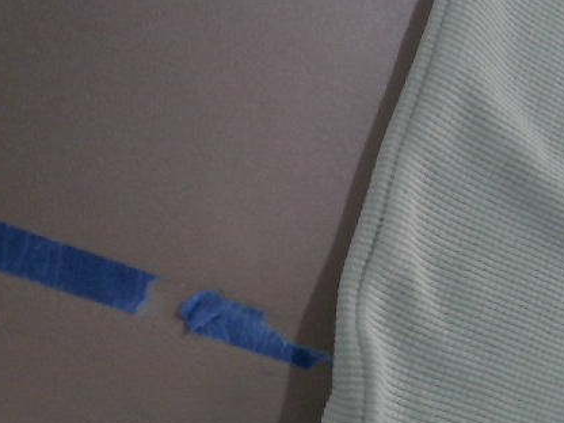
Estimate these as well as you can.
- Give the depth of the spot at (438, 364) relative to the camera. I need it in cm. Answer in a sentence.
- The estimated depth of the spot at (438, 364) from the camera is 17.4 cm.
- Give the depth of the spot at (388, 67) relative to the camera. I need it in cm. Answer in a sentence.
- The estimated depth of the spot at (388, 67) from the camera is 17.2 cm.
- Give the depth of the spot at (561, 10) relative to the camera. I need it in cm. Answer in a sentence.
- The estimated depth of the spot at (561, 10) from the camera is 19.0 cm.
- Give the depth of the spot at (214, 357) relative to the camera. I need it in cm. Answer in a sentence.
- The estimated depth of the spot at (214, 357) from the camera is 15.7 cm.
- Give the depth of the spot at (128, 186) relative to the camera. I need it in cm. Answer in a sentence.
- The estimated depth of the spot at (128, 186) from the camera is 15.1 cm.
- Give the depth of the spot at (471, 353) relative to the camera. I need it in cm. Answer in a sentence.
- The estimated depth of the spot at (471, 353) from the camera is 17.8 cm.
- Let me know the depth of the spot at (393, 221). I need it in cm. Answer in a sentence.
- The spot at (393, 221) sits 17.1 cm from the camera.
